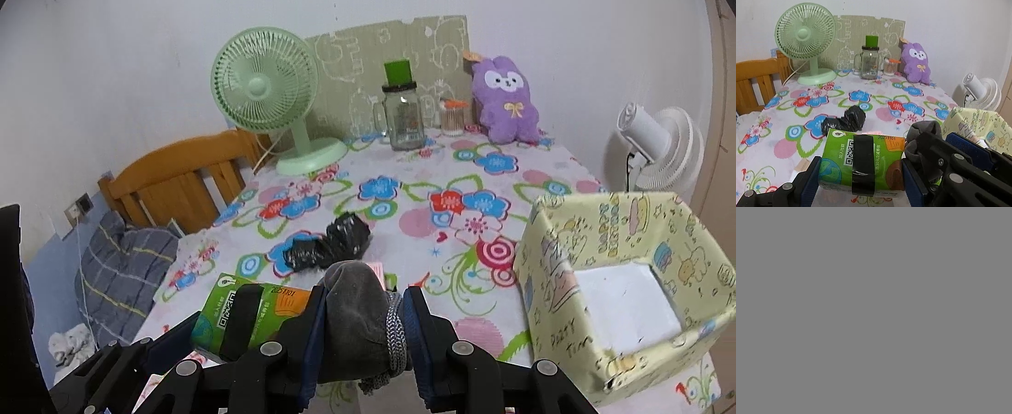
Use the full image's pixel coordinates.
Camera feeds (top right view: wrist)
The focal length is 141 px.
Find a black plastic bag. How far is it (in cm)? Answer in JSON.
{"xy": [845, 120], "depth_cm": 30.5}
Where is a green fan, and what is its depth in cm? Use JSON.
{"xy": [806, 42], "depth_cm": 38.2}
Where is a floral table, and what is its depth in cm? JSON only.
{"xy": [836, 100], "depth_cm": 42.8}
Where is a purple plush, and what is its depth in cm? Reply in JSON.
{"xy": [916, 63], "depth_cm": 55.4}
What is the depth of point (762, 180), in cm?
19.9
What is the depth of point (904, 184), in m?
0.098
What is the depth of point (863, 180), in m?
0.099
